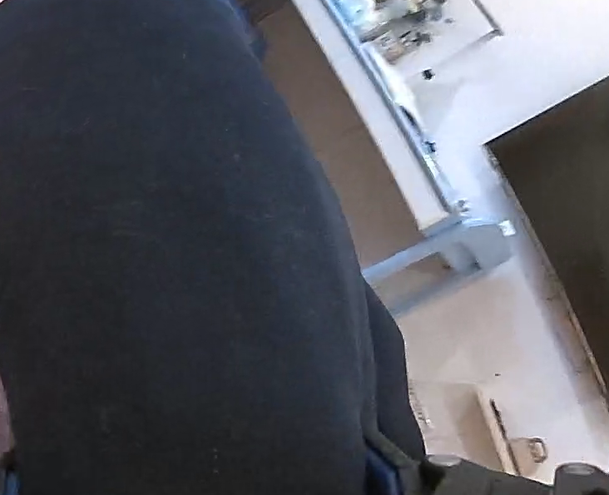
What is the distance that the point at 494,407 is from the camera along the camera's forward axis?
1745 millimetres

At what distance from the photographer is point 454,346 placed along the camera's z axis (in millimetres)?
1869

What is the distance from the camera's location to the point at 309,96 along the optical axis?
2.25m

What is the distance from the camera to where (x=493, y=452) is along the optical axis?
171.4 centimetres

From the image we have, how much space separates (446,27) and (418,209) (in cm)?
99.6

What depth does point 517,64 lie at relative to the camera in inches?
78.07

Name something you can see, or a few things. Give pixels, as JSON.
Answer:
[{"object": "navy garment", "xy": [159, 225]}]

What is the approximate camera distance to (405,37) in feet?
7.10

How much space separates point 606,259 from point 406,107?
712mm

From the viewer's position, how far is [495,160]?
6.146 feet

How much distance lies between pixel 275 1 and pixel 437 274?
4.102ft

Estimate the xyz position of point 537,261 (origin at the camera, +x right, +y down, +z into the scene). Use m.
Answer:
(0.708, 0.037, 1.816)

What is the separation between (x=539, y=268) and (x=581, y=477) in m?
1.85

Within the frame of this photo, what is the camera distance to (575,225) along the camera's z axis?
1.72m

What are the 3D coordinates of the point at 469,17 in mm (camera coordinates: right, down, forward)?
(607, -821, 2098)
